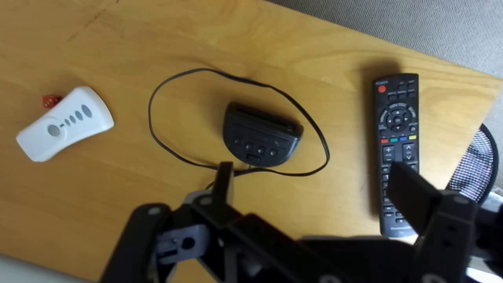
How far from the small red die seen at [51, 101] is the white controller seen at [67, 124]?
4 centimeters

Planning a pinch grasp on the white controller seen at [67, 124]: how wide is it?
5 centimeters

